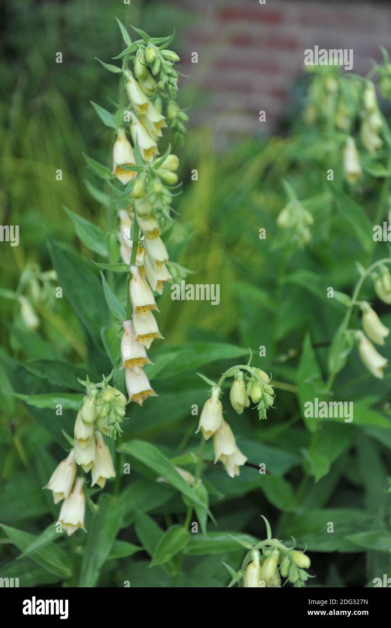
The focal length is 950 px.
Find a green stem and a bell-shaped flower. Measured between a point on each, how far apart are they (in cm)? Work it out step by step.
Green stem: pixel (190, 506), depth ≈ 66.1 cm
Bell-shaped flower: pixel (73, 509), depth ≈ 61.4 cm
Offset in the image plane ≈ 7.6 cm
Depth offset = 66.1 − 61.4 = 4.7 cm
Total distance = √(offset in the image plane² + depth offset²) = √(7.6² + 4.7²) = 8.9 cm
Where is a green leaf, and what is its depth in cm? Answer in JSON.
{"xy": [80, 288], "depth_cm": 69.8}
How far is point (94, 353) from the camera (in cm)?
69.9
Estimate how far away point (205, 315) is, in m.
1.033
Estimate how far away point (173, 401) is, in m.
0.716
